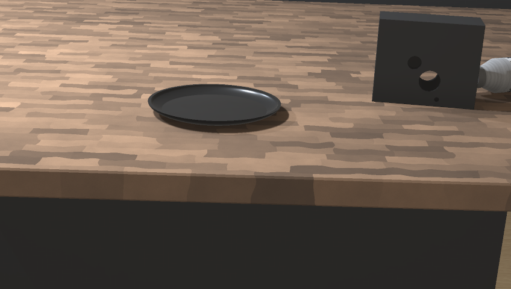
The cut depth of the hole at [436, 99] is 11 millimetres.
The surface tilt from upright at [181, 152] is 90°.
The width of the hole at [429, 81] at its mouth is 27 millimetres.
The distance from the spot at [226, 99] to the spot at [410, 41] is 242 millimetres.
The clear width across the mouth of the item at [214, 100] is 153 millimetres.
